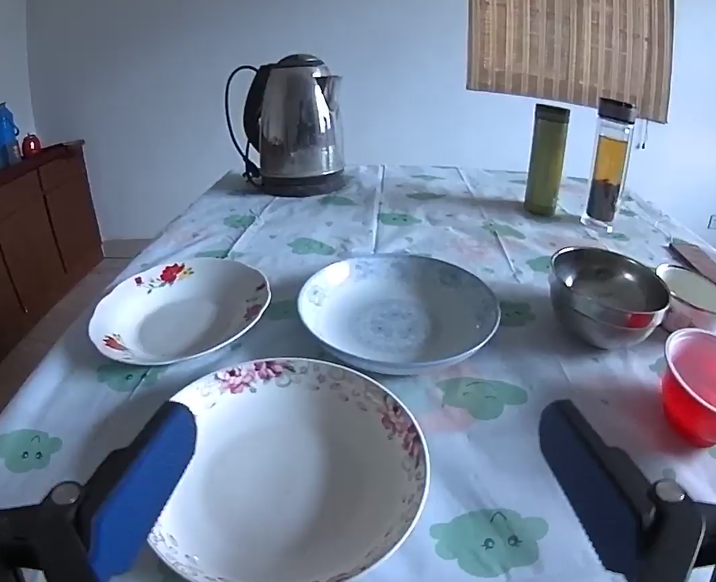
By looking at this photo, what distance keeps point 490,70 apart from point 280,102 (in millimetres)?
1517

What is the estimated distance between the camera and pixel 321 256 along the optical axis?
19.79 inches

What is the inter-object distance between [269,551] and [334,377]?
0.13m

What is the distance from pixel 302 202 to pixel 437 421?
1.607 ft

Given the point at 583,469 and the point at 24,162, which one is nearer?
the point at 583,469

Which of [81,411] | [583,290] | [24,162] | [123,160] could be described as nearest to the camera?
[81,411]

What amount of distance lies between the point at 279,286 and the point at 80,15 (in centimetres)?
244.7

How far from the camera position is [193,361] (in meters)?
0.33

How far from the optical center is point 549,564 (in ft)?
0.58

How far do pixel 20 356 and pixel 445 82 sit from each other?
95.04 inches

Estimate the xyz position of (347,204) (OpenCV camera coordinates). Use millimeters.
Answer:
(-18, -143, 672)

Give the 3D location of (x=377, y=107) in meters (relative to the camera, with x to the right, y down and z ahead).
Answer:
(0.093, -0.872, 1.838)

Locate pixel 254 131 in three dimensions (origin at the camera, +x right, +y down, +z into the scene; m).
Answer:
(-0.206, -0.313, 0.756)

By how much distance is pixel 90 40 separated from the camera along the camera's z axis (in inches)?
65.06

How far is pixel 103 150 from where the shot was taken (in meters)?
2.01

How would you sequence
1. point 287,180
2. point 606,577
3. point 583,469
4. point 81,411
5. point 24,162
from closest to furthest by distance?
point 583,469
point 606,577
point 81,411
point 287,180
point 24,162

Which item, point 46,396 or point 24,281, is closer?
point 46,396

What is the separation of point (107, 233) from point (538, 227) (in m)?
2.55

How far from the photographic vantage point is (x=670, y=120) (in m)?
1.67

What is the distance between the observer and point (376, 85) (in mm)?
1785

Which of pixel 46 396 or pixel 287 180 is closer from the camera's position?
pixel 46 396

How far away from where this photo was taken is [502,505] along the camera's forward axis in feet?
0.71

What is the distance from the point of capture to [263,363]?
289mm
